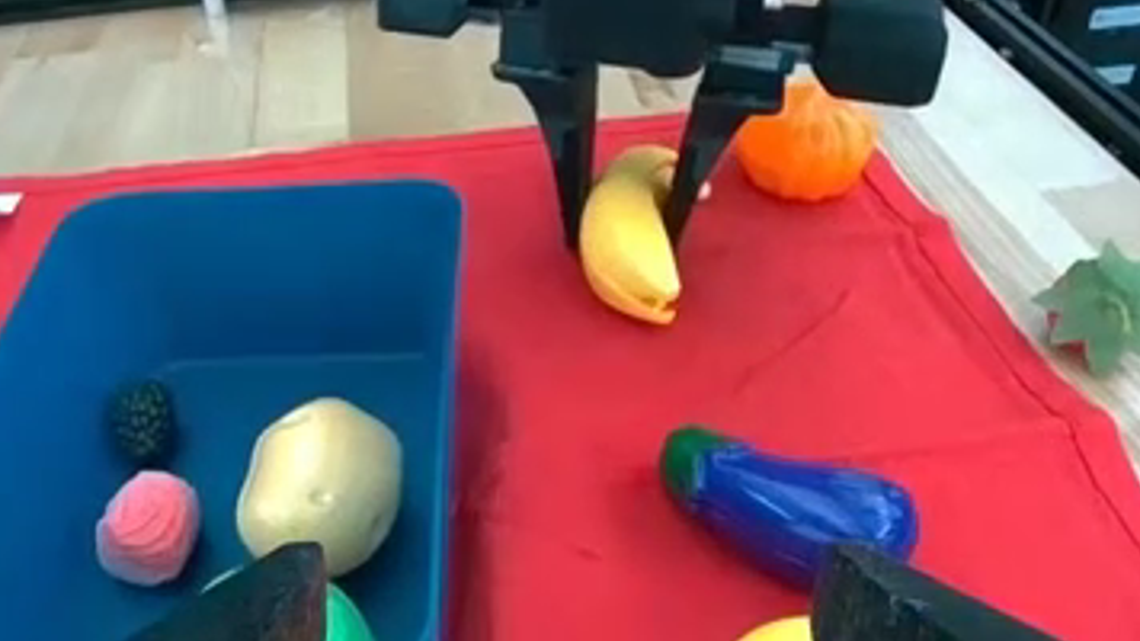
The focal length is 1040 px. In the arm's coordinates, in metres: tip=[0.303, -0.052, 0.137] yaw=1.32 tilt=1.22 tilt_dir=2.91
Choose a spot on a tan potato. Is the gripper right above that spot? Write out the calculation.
Tan potato: pixel (321, 495)
Going straight down, the gripper lands: below the image
Offset right in the image ≈ -0.059 m
Offset up in the image ≈ 0.125 m
Image right, in the arm's axes = (cos(yaw), sin(yaw)) = (cos(1.32), sin(1.32)) = (0.248, 0.969)
Image up, in the arm's axes = (-sin(yaw), cos(yaw)) = (-0.969, 0.248)
Move = offset right × image right + offset up × image up = -0.059 × (0.248, 0.969) + 0.125 × (-0.969, 0.248) = (-0.136, -0.026) m
Target = tip + move = (0.303, -0.052) + (-0.136, -0.026) = (0.167, -0.078) m
Length of the move = √((-0.136)² + (-0.026)²) = 0.138 m
Lined up (within 0.02 m)? 0.138 ≥ 0.02, so no
